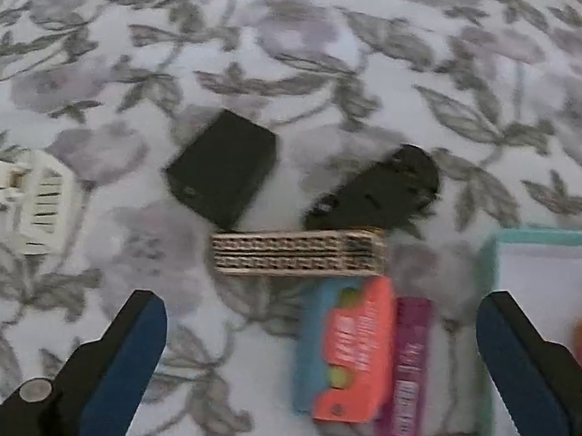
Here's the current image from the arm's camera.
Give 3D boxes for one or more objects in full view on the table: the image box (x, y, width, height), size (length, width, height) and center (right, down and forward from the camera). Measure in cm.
- brown patterned bar: [212, 229, 174, 48]; [7.7, 1.7, 4.1]; [0.1, 1.9, 21.1] cm

